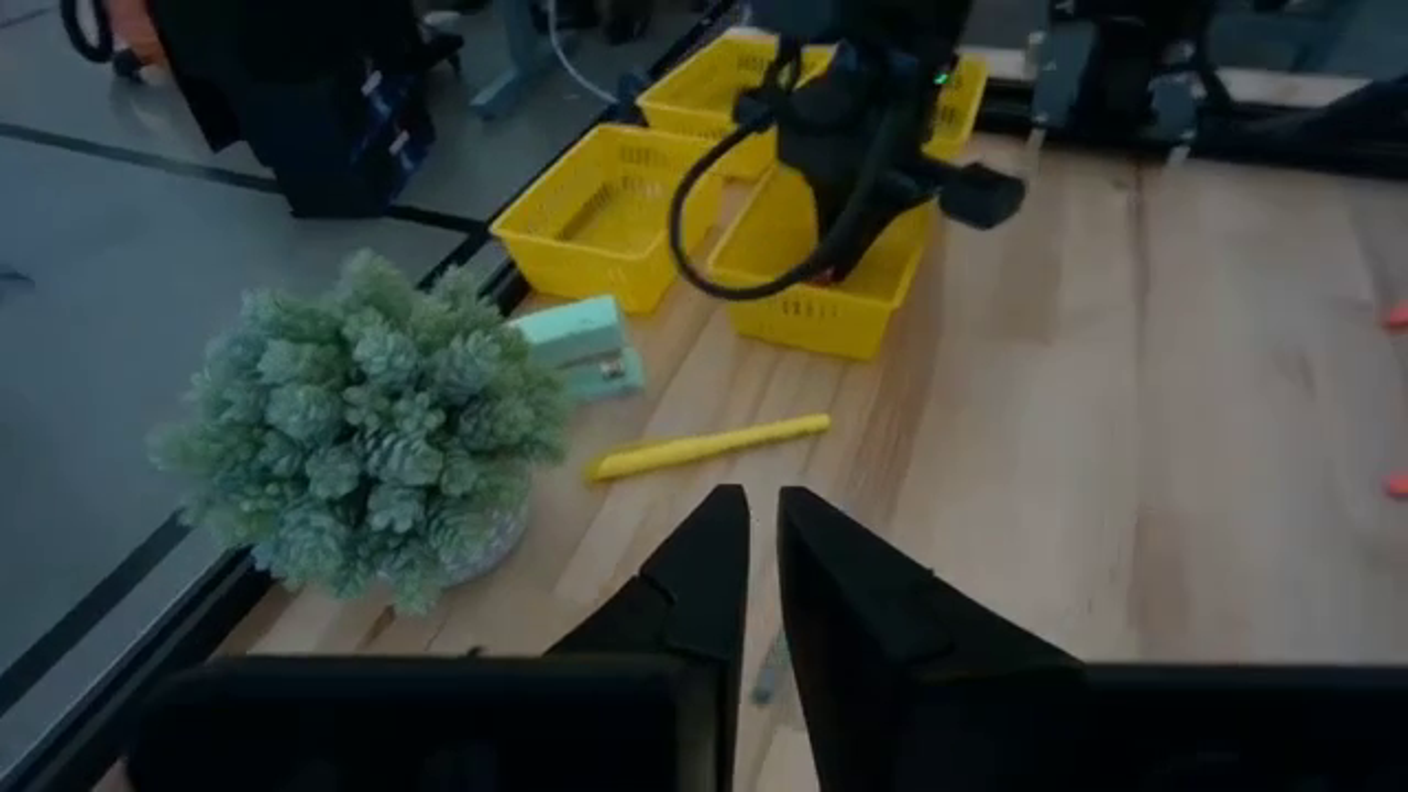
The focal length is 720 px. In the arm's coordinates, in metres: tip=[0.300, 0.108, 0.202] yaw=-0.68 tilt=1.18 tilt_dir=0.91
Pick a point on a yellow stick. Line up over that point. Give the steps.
Yellow stick: at (632, 460)
Going straight down, the gripper lands: below the picture
Error right in the picture ≈ -0.062 m
Error up in the picture ≈ 0.190 m
Picture right, in the arm's axes = (cos(yaw), sin(yaw)) = (cos(-0.68), sin(-0.68)) = (0.778, -0.629)
Picture up, in the arm's axes = (-sin(yaw), cos(yaw)) = (0.629, 0.778)
Move = error right × picture right + error up × picture up = -0.062 × (0.778, -0.629) + 0.190 × (0.629, 0.778) = (0.071, 0.187) m
New position = tip + move = (0.300, 0.108) + (0.071, 0.187) = (0.371, 0.295) m
Distance to move = √(0.071² + 0.187²) = 0.200 m
Lined up to begin with (within 0.02 m)? 0.200 ≥ 0.02, so no
